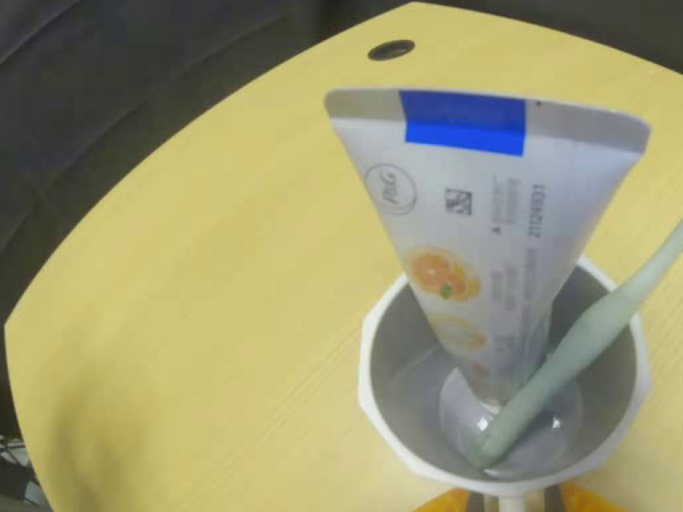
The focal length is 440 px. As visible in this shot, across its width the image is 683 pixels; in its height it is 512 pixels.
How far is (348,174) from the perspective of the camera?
1.059 ft

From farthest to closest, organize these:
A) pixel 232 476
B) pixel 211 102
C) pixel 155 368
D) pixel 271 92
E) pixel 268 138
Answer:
1. pixel 211 102
2. pixel 271 92
3. pixel 268 138
4. pixel 155 368
5. pixel 232 476

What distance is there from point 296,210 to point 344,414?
0.556ft

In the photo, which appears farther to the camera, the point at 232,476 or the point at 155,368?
the point at 155,368

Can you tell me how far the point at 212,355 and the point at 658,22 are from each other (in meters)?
0.56

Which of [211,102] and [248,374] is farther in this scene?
[211,102]

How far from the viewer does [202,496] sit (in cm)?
21.8

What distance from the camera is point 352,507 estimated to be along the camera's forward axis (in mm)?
187

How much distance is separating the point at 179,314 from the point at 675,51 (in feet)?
1.84

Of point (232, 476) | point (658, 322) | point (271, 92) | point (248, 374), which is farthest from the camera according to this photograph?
point (271, 92)

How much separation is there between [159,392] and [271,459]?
0.11 m

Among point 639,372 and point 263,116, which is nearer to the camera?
point 639,372

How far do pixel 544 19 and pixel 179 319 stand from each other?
584 millimetres

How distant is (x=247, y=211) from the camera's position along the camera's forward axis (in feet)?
1.12

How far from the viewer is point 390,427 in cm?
10.6

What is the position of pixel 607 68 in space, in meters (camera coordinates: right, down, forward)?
(0.232, -0.219, 0.322)

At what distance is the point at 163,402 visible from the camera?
0.871 feet

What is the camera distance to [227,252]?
0.32 metres

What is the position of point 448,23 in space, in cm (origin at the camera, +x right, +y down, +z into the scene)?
(10.1, -34.2, 46.9)

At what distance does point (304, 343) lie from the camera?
25.1 cm

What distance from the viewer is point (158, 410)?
0.26m

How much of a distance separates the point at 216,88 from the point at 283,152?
663 mm

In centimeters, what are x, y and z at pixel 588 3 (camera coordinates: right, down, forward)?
(25.8, -37.8, 38.7)
